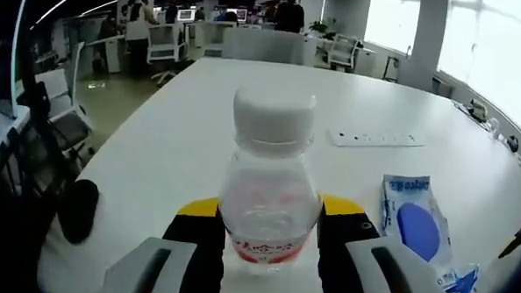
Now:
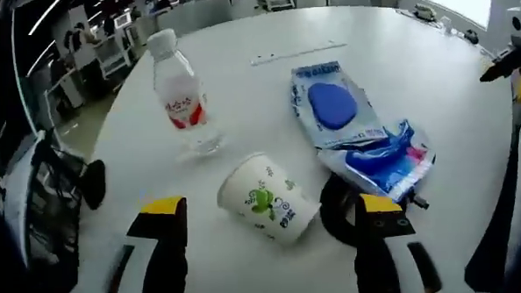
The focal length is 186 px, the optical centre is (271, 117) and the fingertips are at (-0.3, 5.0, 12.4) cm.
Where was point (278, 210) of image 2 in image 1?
out of view
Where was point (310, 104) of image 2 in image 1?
[400, 232]
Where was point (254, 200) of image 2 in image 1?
out of view
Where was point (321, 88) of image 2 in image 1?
[411, 210]
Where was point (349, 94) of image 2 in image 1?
[435, 224]
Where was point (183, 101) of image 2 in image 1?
[280, 246]
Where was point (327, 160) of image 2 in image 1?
out of view
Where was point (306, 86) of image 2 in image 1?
[397, 203]
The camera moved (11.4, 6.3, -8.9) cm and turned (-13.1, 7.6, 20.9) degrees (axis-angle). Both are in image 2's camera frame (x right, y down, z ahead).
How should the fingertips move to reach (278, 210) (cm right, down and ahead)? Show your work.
Match in image 1: out of view, so can't triangulate
Depth by eye ≈ 13.5 cm
Right of the camera ≈ 0.6 cm
Down from the camera ≈ 7.5 cm
From the fingertips = (right, down, depth) - fingertips = (0.6, 7.5, 13.5) - (-0.3, 5.0, 12.4) = (0.9, 2.5, 1.1) cm
Between the fingers? no
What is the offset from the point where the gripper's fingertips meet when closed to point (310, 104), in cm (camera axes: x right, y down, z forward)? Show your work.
Match in image 1: (400, 232)
Lens distortion: too large to triangulate
Depth by eye ≈ 29.4 cm
Right of the camera ≈ 6.4 cm
Down from the camera ≈ -2.0 cm
From the fingertips = (right, down, depth) - fingertips = (6.4, -2.0, 29.4) - (-0.3, 5.0, 12.4) = (6.7, -7.0, 17.0) cm
Between the fingers? no
